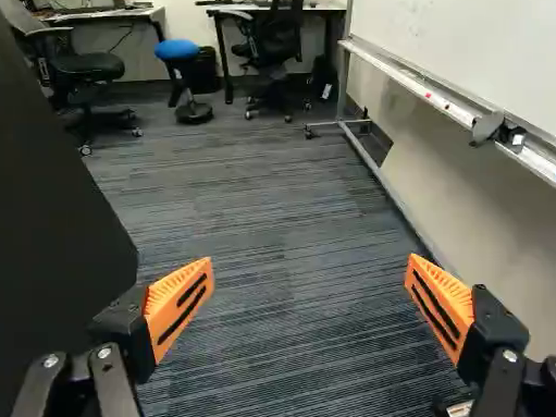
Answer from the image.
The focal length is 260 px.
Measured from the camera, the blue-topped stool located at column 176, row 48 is 75 inches away.
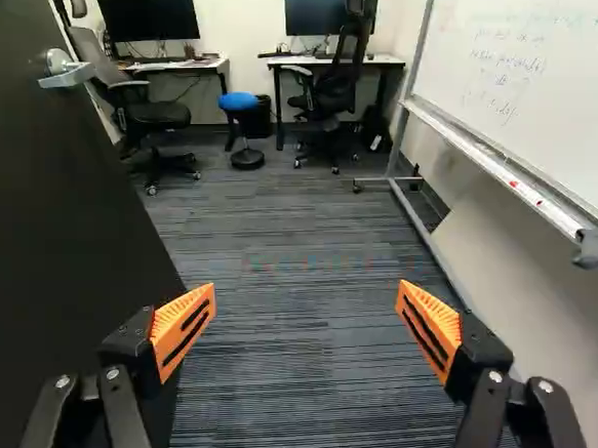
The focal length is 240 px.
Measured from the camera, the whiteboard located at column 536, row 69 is 29 inches away.
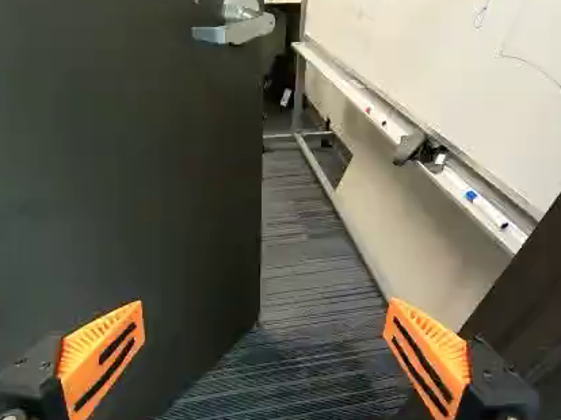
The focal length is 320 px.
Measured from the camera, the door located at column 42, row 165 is 17 inches away.
